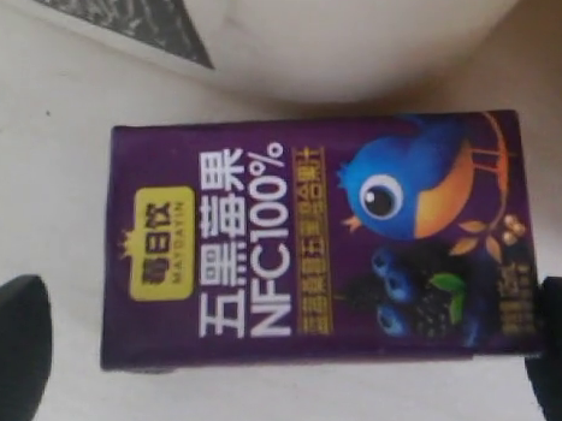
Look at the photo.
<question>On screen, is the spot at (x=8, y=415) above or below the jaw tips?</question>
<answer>below</answer>
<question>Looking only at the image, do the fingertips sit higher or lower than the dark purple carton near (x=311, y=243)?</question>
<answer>lower</answer>
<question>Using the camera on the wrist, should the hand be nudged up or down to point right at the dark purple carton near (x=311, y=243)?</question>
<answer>up</answer>
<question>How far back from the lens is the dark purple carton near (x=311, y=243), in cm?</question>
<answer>11.6 centimeters</answer>
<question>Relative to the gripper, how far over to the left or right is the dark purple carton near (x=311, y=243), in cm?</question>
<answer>0.3 centimeters to the right</answer>
